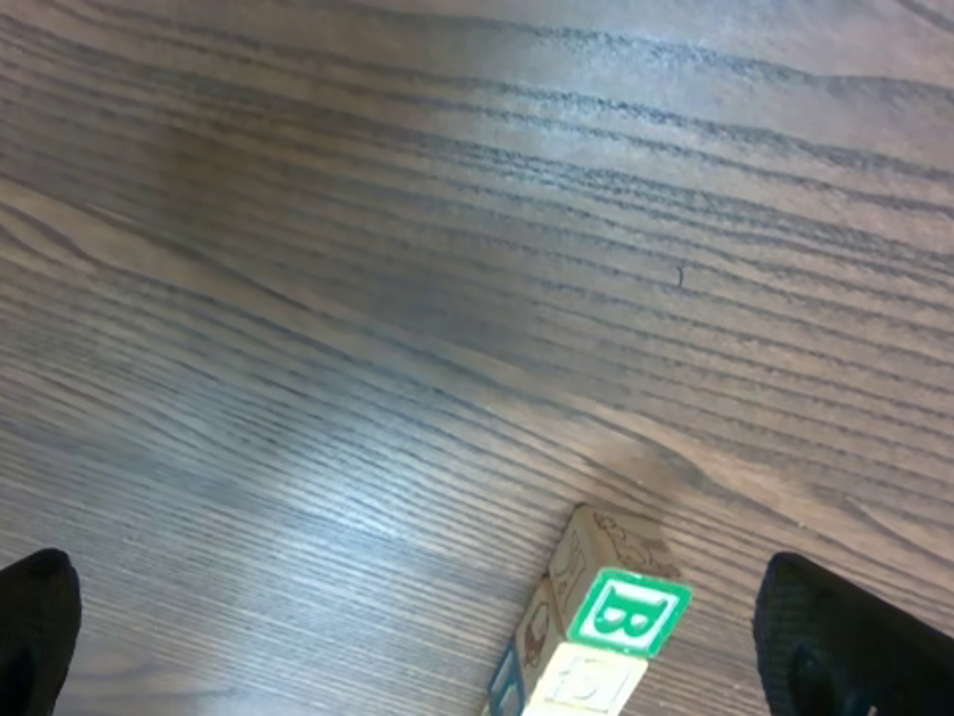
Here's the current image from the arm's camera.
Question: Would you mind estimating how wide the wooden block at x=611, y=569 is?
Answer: I'd estimate 1.7 in.

